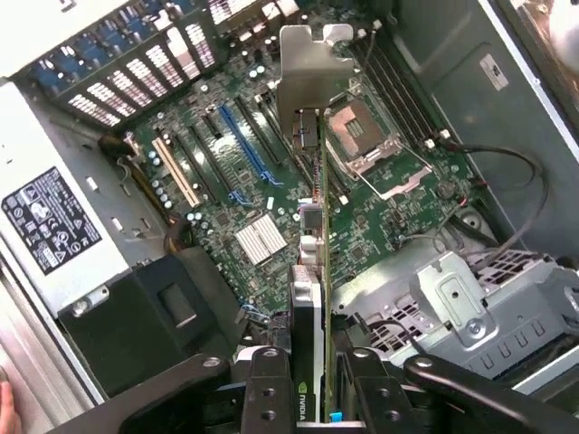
| depth to the open CPU socket @ (x=362, y=136) | 16 inches |
| depth of the spot at (x=77, y=39) | 10 inches |
| estimated depth of the motherboard @ (x=398, y=212) | 15 inches |
| the spot at (x=195, y=155) or the gpu @ (x=312, y=262) in front | The gpu @ (x=312, y=262) |
